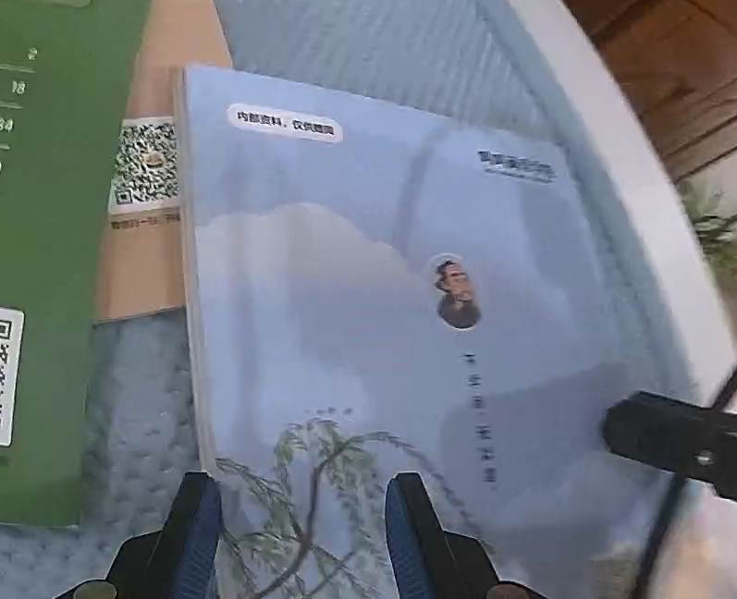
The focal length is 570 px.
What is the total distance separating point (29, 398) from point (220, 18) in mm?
139

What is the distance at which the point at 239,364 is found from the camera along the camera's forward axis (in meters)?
0.138

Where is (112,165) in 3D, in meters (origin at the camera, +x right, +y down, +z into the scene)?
(-0.061, -0.034, 0.126)

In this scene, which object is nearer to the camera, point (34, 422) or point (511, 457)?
point (34, 422)

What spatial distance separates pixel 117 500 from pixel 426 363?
0.313 feet

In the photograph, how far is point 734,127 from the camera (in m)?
0.885

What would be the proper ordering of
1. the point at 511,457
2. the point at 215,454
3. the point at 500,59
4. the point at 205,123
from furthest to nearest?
1. the point at 500,59
2. the point at 511,457
3. the point at 205,123
4. the point at 215,454

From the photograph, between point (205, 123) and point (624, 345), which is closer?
point (205, 123)

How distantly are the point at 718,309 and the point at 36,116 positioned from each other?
0.380 m

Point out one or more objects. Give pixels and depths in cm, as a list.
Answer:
- light blue book (378, 300): 16.6 cm
- tan book (155, 262): 13.5 cm

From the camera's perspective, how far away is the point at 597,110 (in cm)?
30.3

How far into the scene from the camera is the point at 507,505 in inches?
6.70

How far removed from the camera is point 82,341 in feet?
0.374

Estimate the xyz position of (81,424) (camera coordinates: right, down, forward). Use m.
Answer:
(-0.062, 0.027, 0.111)

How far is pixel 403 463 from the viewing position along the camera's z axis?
15.3cm

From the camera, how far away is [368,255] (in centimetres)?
16.9

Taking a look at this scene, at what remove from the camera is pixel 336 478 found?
0.464 feet

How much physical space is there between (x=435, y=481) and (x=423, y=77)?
15.2cm
